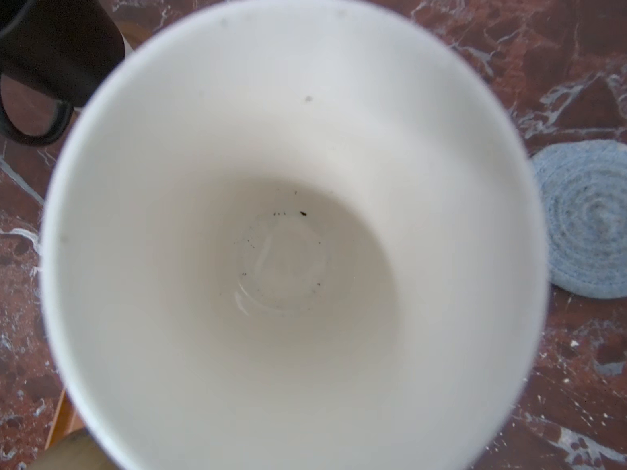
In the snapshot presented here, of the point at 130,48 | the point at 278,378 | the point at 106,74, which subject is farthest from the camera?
the point at 130,48

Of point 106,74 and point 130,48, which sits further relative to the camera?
point 130,48

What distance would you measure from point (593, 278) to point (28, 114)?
0.51 meters

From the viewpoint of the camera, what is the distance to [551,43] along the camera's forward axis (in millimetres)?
240

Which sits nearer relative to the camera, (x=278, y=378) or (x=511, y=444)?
(x=278, y=378)

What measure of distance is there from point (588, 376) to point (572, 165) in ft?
0.46

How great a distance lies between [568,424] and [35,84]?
1.420 feet

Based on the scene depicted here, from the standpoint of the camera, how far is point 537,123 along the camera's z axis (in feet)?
0.77

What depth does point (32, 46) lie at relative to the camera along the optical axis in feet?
0.47

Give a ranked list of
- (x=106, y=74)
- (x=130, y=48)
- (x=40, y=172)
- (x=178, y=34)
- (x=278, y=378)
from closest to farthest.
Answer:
1. (x=178, y=34)
2. (x=278, y=378)
3. (x=106, y=74)
4. (x=130, y=48)
5. (x=40, y=172)

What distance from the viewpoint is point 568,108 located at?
23.5 cm

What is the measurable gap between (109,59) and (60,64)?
3.6cm

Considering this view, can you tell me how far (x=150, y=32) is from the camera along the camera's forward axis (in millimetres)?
248

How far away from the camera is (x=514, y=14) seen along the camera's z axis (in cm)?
24.3

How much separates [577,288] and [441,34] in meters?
0.21

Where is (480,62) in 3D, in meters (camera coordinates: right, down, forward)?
(0.130, -0.129, 0.240)

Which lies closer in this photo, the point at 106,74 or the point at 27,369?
the point at 106,74

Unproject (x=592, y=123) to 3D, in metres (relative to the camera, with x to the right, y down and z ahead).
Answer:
(0.203, -0.077, 0.234)

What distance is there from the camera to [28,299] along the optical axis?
0.23 metres

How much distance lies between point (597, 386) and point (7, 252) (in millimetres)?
504

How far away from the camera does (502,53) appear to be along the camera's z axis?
9.45 inches

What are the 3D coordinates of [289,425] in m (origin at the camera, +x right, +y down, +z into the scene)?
(-0.006, 0.043, 0.065)

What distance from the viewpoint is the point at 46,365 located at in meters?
0.22
